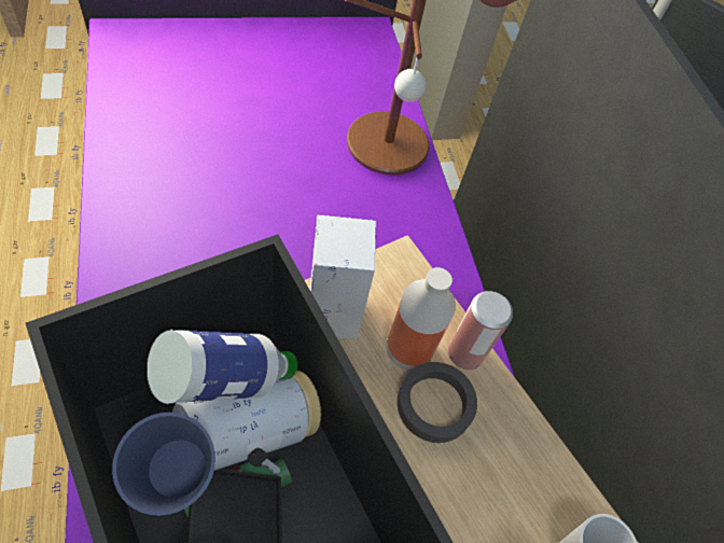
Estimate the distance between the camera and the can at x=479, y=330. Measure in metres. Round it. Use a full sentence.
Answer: The distance from the camera to the can at x=479, y=330 is 0.77 meters.
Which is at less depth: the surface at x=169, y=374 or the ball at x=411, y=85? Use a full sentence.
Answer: Between the ball at x=411, y=85 and the surface at x=169, y=374, the nearer to the camera turns out to be the surface at x=169, y=374.
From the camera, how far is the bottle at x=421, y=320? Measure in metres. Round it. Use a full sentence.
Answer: In this image, the depth of the bottle at x=421, y=320 is roughly 0.74 meters.
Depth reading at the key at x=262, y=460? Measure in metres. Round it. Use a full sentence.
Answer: From where the picture was taken, the key at x=262, y=460 is about 0.63 meters away.
